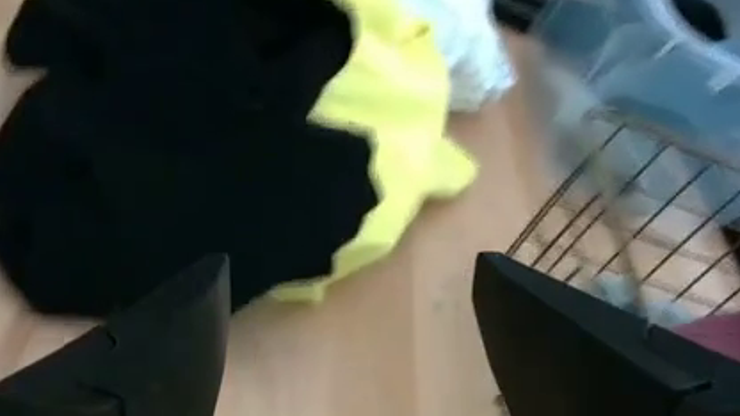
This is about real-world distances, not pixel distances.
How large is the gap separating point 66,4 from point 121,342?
226mm

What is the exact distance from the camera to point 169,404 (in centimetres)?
7.0

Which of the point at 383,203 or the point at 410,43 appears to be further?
the point at 410,43

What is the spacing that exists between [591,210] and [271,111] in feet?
1.05

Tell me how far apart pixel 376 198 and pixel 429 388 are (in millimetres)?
113

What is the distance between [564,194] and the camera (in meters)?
0.47

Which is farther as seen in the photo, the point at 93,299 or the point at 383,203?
the point at 383,203

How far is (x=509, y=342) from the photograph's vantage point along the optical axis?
9.6cm

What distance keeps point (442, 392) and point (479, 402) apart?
22 mm

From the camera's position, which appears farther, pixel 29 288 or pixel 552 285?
pixel 29 288

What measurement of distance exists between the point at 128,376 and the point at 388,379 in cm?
25.6

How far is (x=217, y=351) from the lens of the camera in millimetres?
92

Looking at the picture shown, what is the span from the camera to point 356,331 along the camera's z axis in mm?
311

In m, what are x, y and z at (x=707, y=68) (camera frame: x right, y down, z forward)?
(0.196, -0.083, 0.361)

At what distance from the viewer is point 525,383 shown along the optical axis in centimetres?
9.2

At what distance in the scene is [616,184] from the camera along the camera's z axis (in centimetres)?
47.4

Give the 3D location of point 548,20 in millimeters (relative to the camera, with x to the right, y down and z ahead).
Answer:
(170, -182, 572)

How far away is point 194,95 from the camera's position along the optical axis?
0.23m

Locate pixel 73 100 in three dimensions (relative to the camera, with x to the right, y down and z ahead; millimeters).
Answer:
(-123, -45, 224)

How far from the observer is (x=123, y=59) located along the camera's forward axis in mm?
223

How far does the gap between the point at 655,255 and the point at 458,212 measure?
17.6 cm

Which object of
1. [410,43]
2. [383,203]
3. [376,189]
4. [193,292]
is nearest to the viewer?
[193,292]

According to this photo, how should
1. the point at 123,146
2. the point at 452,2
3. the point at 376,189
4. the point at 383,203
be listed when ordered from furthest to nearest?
the point at 452,2 → the point at 383,203 → the point at 376,189 → the point at 123,146
